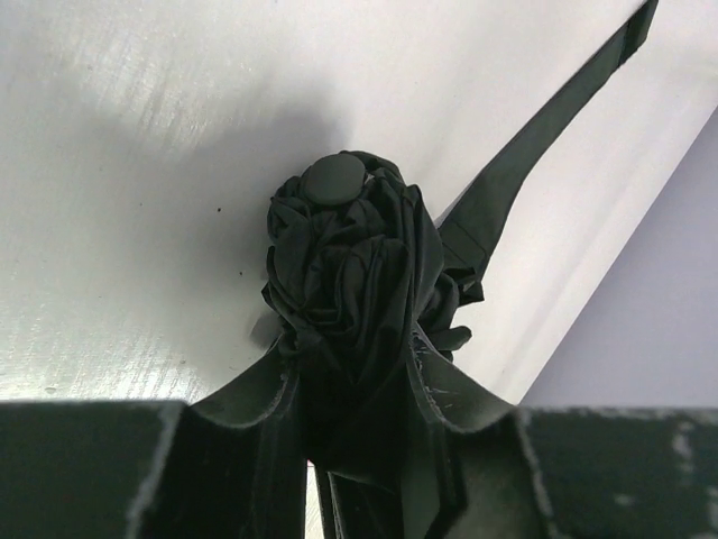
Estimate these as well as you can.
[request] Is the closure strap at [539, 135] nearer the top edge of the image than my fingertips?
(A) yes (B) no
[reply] (A) yes
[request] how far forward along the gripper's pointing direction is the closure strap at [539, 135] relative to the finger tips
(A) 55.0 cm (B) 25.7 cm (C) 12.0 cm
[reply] (C) 12.0 cm
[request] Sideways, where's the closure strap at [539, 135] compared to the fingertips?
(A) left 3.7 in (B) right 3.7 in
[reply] (B) right 3.7 in
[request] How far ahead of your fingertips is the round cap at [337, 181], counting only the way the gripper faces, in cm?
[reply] 0.9 cm
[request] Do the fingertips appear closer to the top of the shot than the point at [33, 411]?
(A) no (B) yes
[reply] (B) yes
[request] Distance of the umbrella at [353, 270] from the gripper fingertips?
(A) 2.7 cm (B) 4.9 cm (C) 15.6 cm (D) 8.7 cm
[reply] (B) 4.9 cm
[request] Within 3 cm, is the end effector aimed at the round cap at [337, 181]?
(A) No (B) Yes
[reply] (A) No
